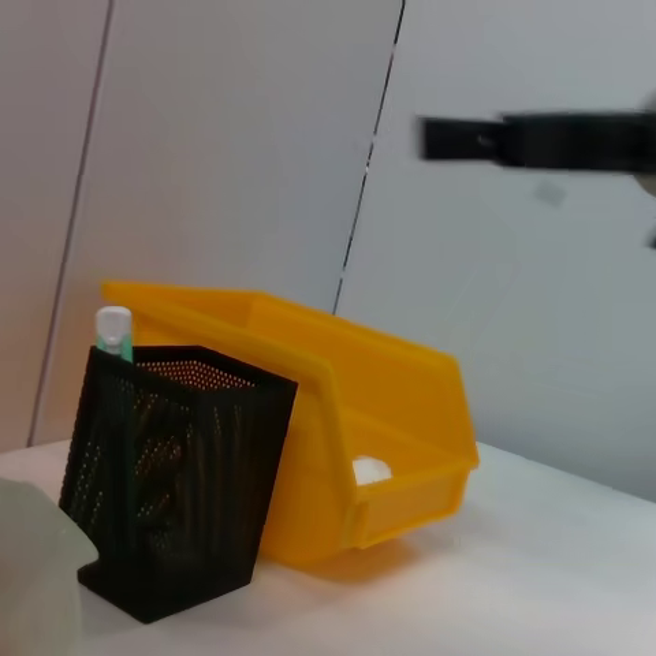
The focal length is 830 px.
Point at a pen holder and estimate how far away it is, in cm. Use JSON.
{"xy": [181, 429], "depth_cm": 36.5}
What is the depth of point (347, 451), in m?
0.429
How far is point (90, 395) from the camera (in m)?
0.389
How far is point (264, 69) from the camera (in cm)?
66.3
